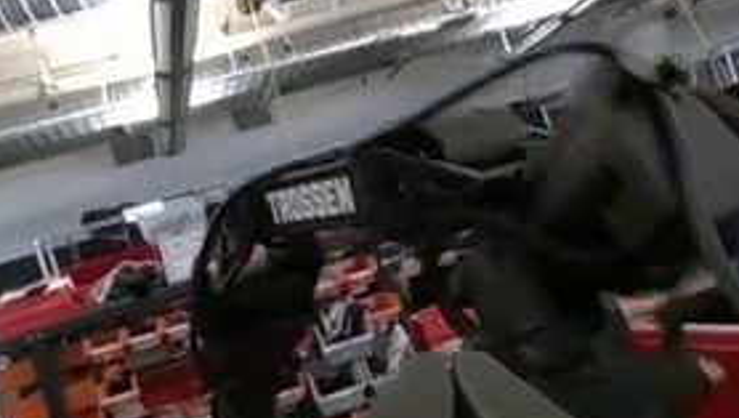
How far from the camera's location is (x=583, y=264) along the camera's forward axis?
0.324m

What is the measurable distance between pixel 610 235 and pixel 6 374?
8.639ft

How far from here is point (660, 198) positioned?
0.301m

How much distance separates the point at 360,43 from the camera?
4782 mm

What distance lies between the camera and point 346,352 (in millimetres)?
2292

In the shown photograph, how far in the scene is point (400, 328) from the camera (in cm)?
232.0

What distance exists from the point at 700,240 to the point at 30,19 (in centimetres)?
392.6

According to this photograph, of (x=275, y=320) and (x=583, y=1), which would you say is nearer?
(x=275, y=320)

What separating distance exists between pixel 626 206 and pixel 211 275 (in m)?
0.339

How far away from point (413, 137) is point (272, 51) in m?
4.407

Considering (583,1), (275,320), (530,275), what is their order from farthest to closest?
(583,1), (275,320), (530,275)

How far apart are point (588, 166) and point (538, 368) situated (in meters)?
0.084

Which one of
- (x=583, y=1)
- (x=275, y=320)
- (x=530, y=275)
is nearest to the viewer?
(x=530, y=275)

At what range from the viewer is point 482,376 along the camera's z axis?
95 millimetres

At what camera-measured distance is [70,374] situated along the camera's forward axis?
247.6cm

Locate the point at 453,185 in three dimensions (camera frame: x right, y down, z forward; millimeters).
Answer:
(35, -10, 365)

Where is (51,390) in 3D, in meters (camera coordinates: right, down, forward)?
(-0.928, 0.528, 2.475)

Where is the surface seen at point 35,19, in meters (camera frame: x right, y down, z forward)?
(-1.471, -0.829, 3.789)

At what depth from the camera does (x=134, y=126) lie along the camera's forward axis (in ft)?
16.392

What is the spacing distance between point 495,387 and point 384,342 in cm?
224.0

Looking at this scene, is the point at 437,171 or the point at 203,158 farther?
the point at 203,158

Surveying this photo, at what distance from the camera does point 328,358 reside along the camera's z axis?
228.8 cm
